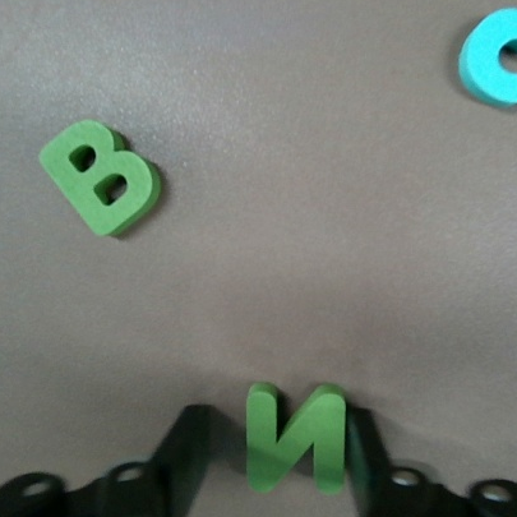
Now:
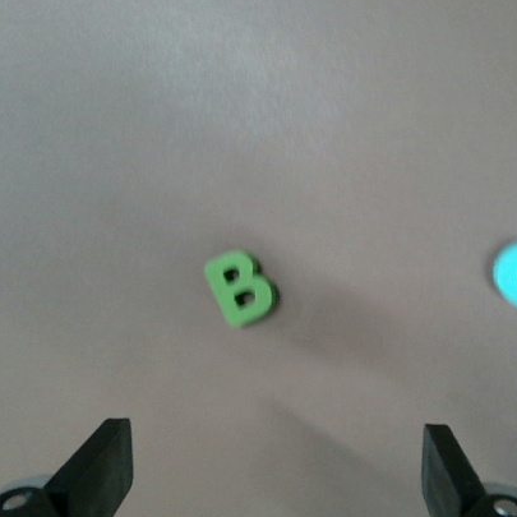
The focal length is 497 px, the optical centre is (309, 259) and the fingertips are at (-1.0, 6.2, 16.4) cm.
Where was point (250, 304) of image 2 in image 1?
[122, 196]
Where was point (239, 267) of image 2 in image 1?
[92, 145]
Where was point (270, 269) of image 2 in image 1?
[144, 141]
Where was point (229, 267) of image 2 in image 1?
[77, 148]
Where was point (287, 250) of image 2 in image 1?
[167, 109]
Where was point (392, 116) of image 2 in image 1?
out of view
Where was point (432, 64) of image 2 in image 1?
out of view
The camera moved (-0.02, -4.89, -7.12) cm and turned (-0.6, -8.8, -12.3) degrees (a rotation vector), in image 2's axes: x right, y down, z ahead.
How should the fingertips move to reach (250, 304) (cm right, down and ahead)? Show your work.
Same point in image 1: (122, 196)
Lens distortion: small
Corrected for the turn = (122, 196) rotated by (0.6, 8.8, 12.3) degrees = (221, 165)
Parallax in y = 165 − 304 = -139 px
Pixels from centre = 165 − 259 = -94 px
Depth = (focal length × move down − pixels from centre × move ahead) ÷ parallax = (497 × (-4.89) − (-94) × (-7.12)) ÷ (-139) = (-2430.33 − 669.28) ÷ (-139) = -3099.61 ÷ (-139) = 22.3 cm
Right of the camera = (x − centre x) × depth ÷ focal length = (250 − 309) × 22.3 ÷ 497 = -2.6 cm
Down from the camera = (y − centre y) × depth ÷ focal length = (304 − 259) × 22.3 ÷ 497 = 2.0 cm
Offset = (right, down, depth) − fingertips = (-2.6, 2.0, 22.3) − (-1.0, 6.2, 16.4) = (-1.6, -4.2, 5.9) cm
Is that point where the fingertips would close? no
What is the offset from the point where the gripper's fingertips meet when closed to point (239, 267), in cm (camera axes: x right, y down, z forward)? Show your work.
Same point in image 1: (92, 145)
Lens distortion: small
Corrected for the turn = (92, 145) rotated by (0.6, 8.8, 12.3) degrees = (205, 111)
Parallax in y = 111 − 267 = -156 px
Pixels from centre = 111 − 259 = -148 px
Depth = (focal length × move down − pixels from centre × move ahead) ÷ parallax = (497 × (-4.89) − (-148) × (-7.12)) ÷ (-156) = (-2430.33 − 1053.76) ÷ (-156) = -3484.09 ÷ (-156) = 22.3 cm
Right of the camera = (x − centre x) × depth ÷ focal length = (239 − 309) × 22.3 ÷ 497 = -3.1 cm
Down from the camera = (y − centre y) × depth ÷ focal length = (267 − 259) × 22.3 ÷ 497 = 0.4 cm
Offset = (right, down, depth) − fingertips = (-3.1, 0.4, 22.3) − (-1.0, 6.2, 16.4) = (-2.1, -5.8, 5.9) cm
Is that point where the fingertips would close? no
